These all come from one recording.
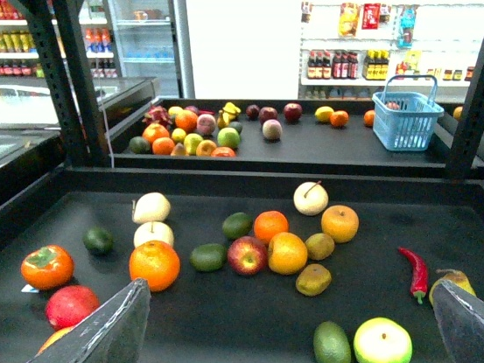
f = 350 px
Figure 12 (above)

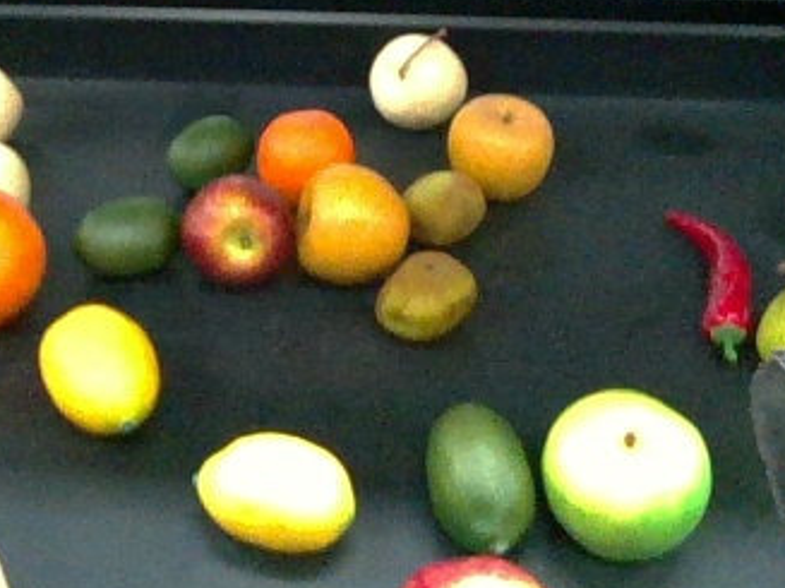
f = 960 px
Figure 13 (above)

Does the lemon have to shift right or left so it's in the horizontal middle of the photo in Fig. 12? left
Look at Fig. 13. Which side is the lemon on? left
